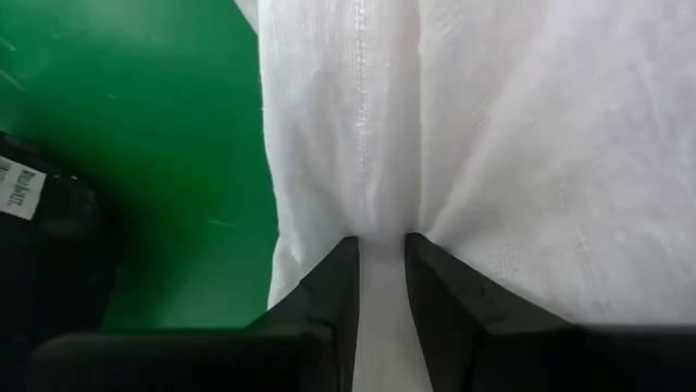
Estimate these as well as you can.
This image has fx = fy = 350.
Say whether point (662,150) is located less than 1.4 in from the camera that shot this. nope
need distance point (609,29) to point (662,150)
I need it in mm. 35 mm
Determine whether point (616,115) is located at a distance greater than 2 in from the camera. yep
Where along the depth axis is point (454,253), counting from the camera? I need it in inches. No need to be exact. 4 in
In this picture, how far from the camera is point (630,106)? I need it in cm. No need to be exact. 9 cm
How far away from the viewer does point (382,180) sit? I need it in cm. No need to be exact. 10 cm
